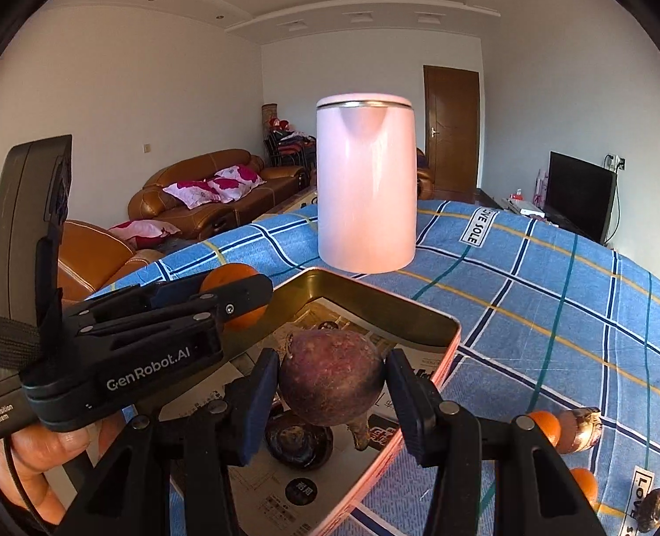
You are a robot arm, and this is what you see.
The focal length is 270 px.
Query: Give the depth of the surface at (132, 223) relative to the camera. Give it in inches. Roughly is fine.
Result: 45in.
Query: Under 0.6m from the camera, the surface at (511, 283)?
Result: Yep.
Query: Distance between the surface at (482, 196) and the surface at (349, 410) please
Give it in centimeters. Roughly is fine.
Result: 432cm.
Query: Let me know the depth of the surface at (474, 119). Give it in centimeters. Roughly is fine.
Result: 327cm.
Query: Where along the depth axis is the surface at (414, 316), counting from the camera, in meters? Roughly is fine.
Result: 0.20m.
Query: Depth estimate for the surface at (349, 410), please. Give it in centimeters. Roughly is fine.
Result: 10cm.
